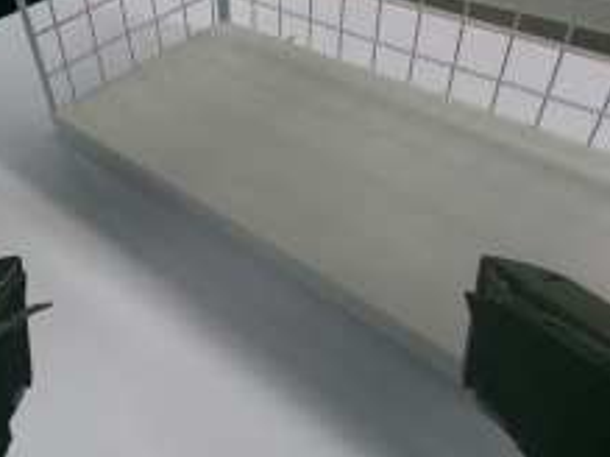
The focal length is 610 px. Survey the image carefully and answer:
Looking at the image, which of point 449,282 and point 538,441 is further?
point 449,282

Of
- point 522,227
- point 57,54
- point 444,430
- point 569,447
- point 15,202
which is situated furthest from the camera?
point 57,54

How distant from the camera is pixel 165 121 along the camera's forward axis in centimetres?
34.9

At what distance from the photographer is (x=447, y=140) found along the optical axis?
0.333 metres

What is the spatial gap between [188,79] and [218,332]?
19.1 centimetres

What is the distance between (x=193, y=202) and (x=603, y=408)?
24.5 centimetres

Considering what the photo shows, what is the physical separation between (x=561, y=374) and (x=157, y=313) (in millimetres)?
211

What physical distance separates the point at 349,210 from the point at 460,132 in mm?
85

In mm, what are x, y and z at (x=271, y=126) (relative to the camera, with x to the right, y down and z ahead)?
(-20, -57, 345)

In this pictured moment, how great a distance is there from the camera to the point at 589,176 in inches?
12.27

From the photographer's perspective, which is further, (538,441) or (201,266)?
(201,266)

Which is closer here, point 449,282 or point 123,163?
point 449,282

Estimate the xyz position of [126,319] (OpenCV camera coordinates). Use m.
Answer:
(-0.081, 0.041, 0.264)

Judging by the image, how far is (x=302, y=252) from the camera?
273mm

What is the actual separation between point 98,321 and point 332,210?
121mm

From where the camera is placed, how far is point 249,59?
0.399m

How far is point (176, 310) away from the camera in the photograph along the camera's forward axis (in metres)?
0.269

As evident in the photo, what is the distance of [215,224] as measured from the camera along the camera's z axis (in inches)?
11.62

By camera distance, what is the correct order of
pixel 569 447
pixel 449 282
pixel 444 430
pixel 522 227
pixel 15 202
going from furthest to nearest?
1. pixel 15 202
2. pixel 522 227
3. pixel 449 282
4. pixel 444 430
5. pixel 569 447

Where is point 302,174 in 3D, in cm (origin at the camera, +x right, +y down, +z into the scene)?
(-0.3, -2.7, 31.3)

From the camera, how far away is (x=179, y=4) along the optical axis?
489 mm

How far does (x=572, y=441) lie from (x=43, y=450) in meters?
0.200

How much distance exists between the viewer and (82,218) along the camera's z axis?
0.311 metres
